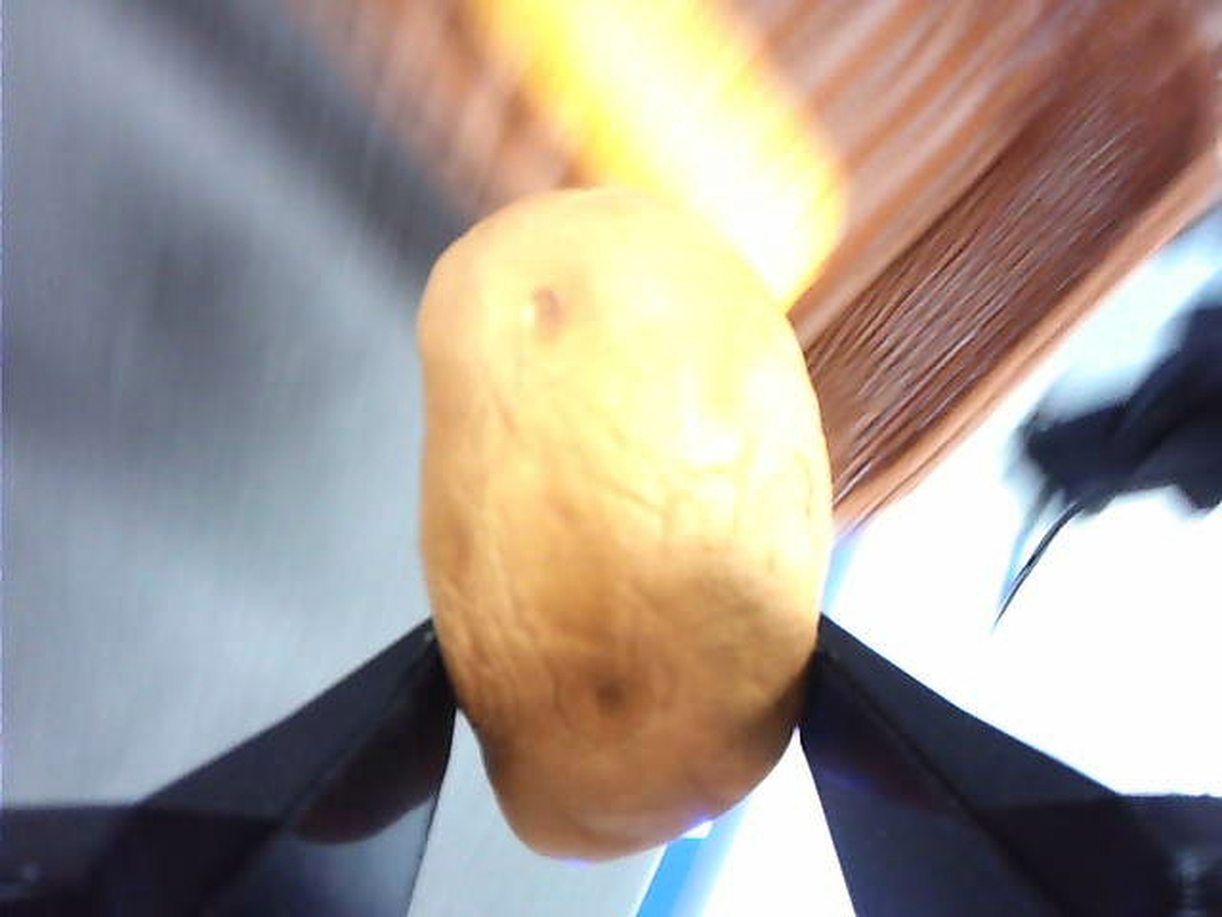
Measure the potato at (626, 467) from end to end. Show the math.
Real size ≈ 9.1 cm
Edges: (621, 189), (633, 852)
Size in the image = √((633 − 621)² + (852 − 189)²) = 663 px
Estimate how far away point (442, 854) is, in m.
0.30
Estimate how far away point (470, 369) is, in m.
0.10
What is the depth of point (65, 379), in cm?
27.1
